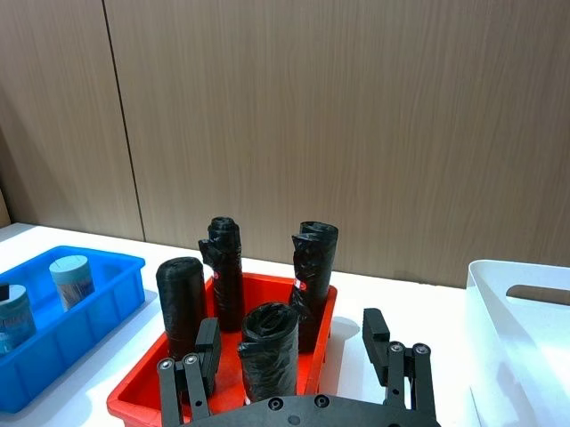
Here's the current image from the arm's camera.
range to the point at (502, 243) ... 53.5 cm
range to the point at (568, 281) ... 41.6 cm
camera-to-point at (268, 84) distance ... 56.0 cm
